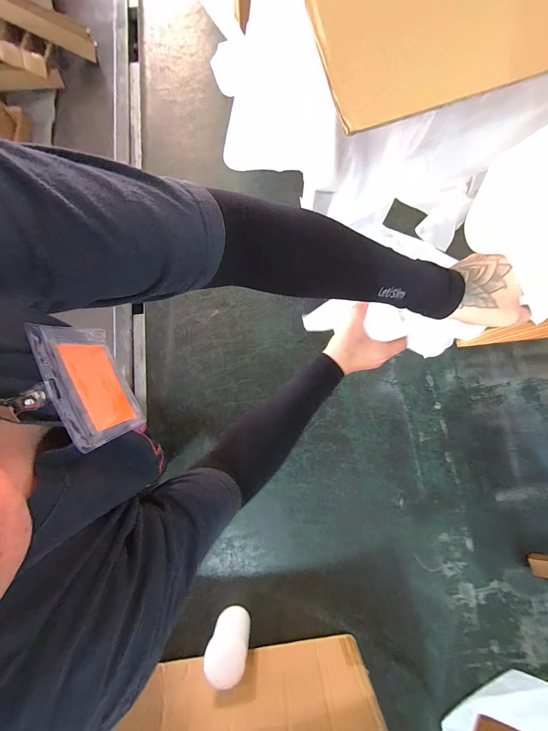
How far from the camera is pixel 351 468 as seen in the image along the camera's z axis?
2.081 feet

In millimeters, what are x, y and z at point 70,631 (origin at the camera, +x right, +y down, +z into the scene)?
(-116, 152, 158)

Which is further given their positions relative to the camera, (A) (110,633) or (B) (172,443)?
(B) (172,443)

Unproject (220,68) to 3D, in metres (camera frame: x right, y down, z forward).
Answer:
(-0.145, -0.805, 0.748)

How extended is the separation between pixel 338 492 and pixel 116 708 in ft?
1.700

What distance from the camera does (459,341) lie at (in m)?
0.665

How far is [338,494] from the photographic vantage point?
2.030ft

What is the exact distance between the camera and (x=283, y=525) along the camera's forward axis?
60.3cm

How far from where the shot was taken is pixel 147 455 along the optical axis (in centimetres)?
27.0

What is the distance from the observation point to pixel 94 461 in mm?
217

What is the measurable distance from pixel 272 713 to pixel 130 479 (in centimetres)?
49.8

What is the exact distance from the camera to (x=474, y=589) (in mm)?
582

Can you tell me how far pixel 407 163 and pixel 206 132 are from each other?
2.237 feet

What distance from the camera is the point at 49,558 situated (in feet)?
0.549

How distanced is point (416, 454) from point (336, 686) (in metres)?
0.434

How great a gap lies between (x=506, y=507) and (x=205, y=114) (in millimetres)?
1324

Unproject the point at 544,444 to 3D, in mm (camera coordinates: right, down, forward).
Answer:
(635, 185, 649)

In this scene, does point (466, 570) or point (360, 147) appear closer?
point (360, 147)

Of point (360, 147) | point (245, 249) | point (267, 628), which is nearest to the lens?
point (245, 249)

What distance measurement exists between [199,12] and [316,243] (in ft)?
4.177

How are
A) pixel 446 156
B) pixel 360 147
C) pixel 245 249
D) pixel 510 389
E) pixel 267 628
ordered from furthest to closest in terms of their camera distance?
pixel 510 389 > pixel 267 628 > pixel 446 156 > pixel 360 147 > pixel 245 249

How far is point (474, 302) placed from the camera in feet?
0.916

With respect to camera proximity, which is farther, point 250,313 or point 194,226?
point 250,313
